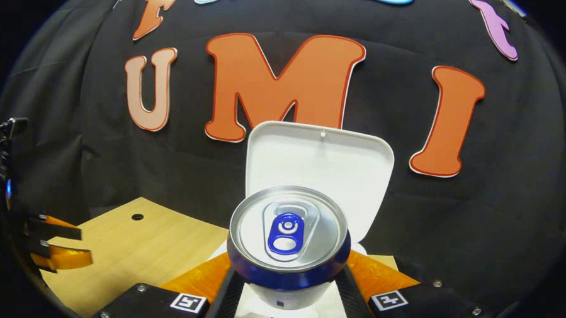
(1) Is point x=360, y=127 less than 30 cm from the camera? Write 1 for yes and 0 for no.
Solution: 0
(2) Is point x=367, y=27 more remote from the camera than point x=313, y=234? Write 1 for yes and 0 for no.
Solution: 1
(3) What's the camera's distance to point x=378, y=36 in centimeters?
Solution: Roughly 29.6 cm.
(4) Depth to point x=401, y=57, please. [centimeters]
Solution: Estimated at 30.0 cm.
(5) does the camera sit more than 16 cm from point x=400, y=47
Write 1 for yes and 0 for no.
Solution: 1
